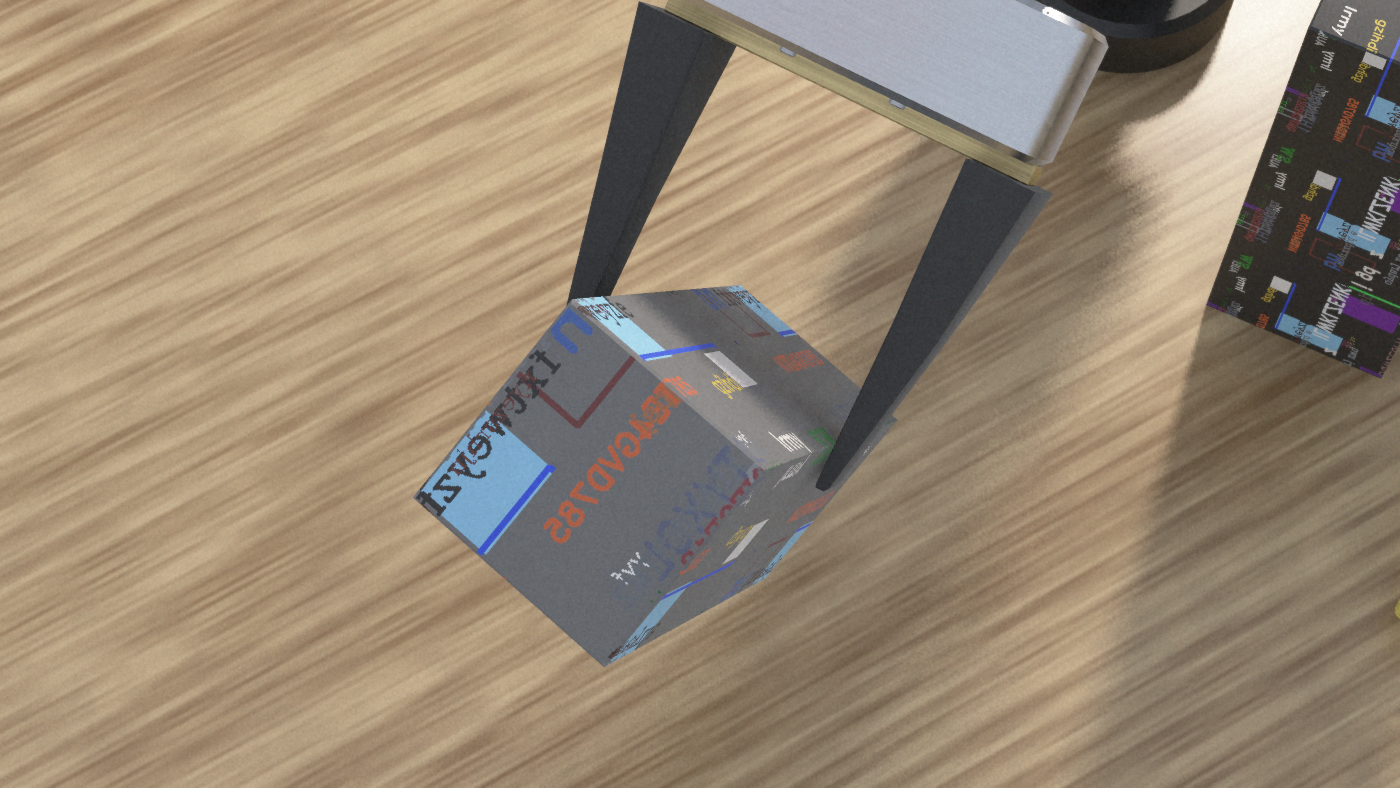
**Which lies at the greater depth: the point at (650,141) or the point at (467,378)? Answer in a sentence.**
Comparing the point at (467,378) and the point at (650,141), the more distant object is the point at (467,378).

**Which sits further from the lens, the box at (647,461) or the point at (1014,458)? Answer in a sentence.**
Of the point at (1014,458) and the box at (647,461), the more distant from the viewpoint is the point at (1014,458).

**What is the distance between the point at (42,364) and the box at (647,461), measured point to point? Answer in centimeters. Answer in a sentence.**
A string stretched from the point at (42,364) to the box at (647,461) would measure 43.1 centimetres.

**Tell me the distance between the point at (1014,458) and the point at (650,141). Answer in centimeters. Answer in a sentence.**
Between the point at (1014,458) and the point at (650,141), the distance is 30.7 centimetres.

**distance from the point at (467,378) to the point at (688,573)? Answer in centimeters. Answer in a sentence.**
Measured in 3D, the distance from the point at (467,378) to the point at (688,573) is 35.9 centimetres.

